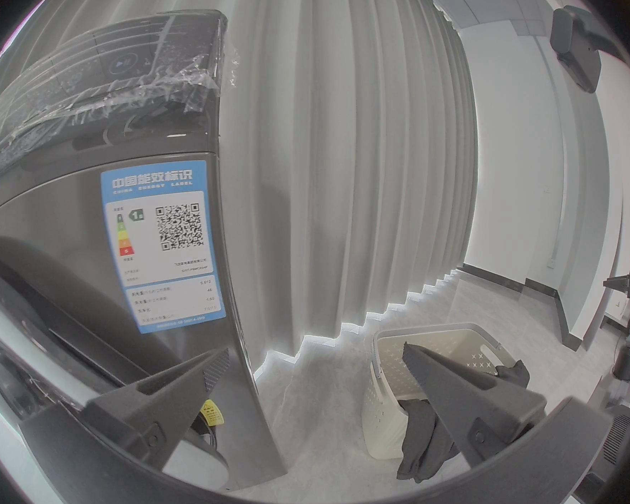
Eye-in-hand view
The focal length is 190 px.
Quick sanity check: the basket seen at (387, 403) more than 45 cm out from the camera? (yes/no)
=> no
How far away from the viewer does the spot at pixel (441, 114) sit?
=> 89.3 cm or so.
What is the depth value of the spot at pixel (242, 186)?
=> 51.2 cm from the camera.
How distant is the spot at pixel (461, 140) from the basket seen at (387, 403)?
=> Roughly 177.7 cm.
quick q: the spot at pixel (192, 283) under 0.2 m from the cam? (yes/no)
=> yes
